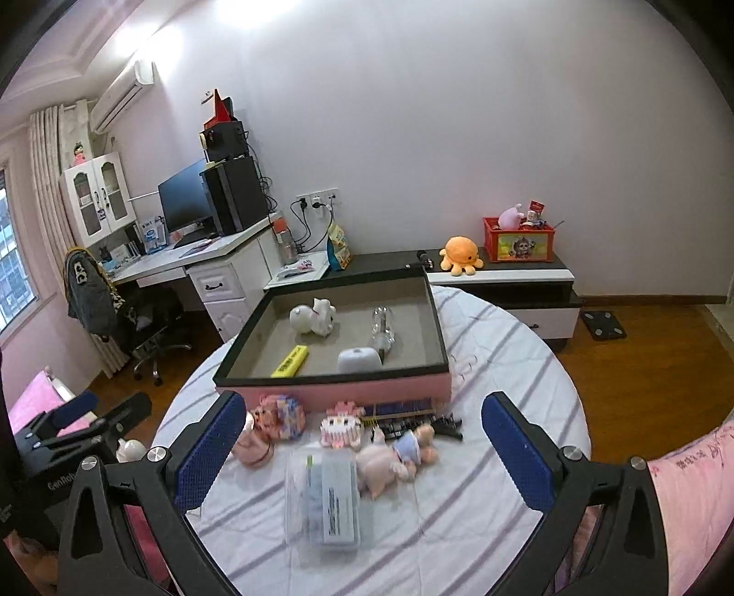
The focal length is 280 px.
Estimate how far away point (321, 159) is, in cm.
129.1
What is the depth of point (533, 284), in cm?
103.0
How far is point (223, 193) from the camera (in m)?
1.15
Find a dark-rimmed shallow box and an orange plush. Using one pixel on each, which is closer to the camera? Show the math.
Dark-rimmed shallow box: pixel (414, 371), depth ≈ 26.9 cm
Orange plush: pixel (459, 255), depth ≈ 113.1 cm
Comparison: 26.9 < 113.1
Closer to the camera: dark-rimmed shallow box
